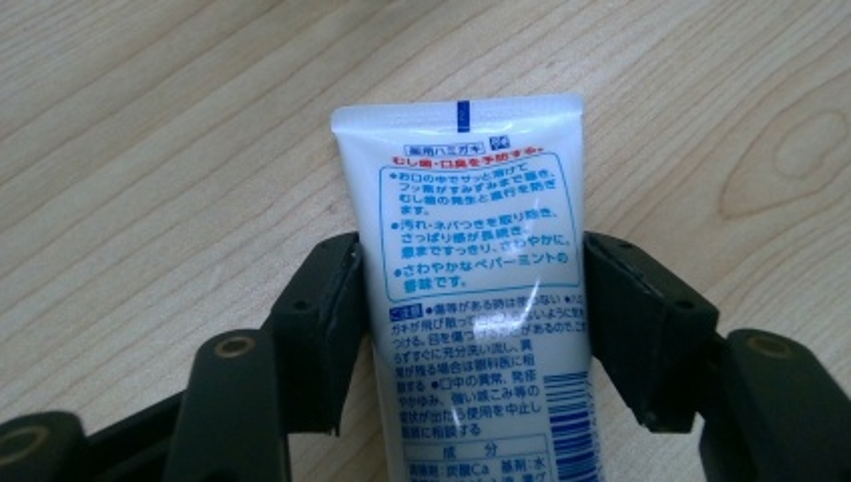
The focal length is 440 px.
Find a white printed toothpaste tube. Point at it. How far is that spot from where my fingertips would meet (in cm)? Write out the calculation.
Where the fingertips would meet: pixel (463, 270), depth ≈ 11.4 cm
White printed toothpaste tube: pixel (462, 167), depth ≈ 9.9 cm
Forward = object depth - fingertip depth = 9.9 - 11.4 = -1.5 cm
Right of the fingertips ≈ -0.1 cm
Down from the fingertips ≈ -2.4 cm
Total distance = sqrt(forward^2 + right^2 + down^2) = sqrt((-1.5)^2 + (-0.1)^2 + (-2.4)^2) = 2.8 cm
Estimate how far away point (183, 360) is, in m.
0.107
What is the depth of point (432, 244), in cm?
9.2
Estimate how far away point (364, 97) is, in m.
0.116
